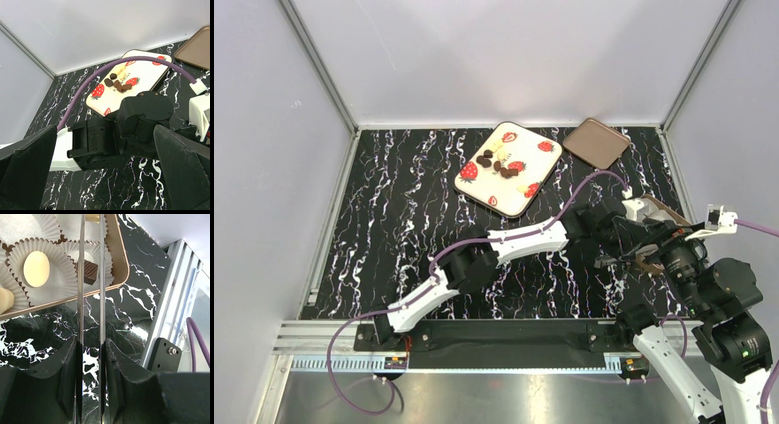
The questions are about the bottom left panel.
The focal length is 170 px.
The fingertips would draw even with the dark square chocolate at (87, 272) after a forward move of 0.108 metres.
